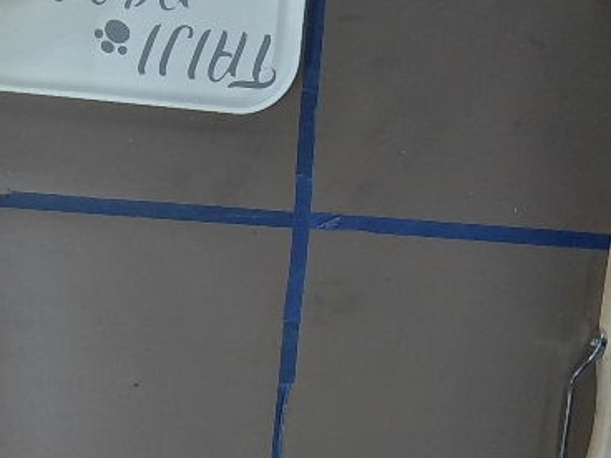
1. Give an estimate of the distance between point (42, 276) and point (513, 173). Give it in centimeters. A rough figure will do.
About 29 centimeters.
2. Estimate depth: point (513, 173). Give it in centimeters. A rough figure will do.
About 48 centimeters.
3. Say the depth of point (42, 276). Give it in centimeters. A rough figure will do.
About 46 centimeters.
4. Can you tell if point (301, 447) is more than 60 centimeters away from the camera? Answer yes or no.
No.
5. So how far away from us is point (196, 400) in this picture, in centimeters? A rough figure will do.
About 47 centimeters.
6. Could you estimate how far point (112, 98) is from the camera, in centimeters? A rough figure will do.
About 45 centimeters.
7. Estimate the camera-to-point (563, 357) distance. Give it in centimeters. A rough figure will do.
About 49 centimeters.
